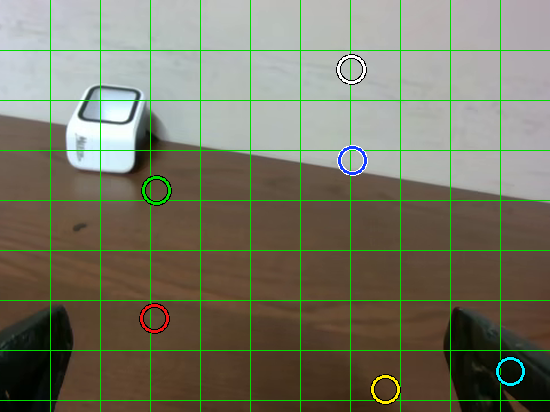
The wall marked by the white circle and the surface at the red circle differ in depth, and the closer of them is the surface at the red circle.
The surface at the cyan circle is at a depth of 3.0 inches.
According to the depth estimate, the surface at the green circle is 18.2 inches from the camera.
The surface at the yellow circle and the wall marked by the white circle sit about 16.2 inches from each other.
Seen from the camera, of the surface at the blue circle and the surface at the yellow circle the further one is the surface at the blue circle.
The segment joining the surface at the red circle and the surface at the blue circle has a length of 15.9 inches.
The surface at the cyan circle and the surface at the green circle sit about 17.2 inches from each other.
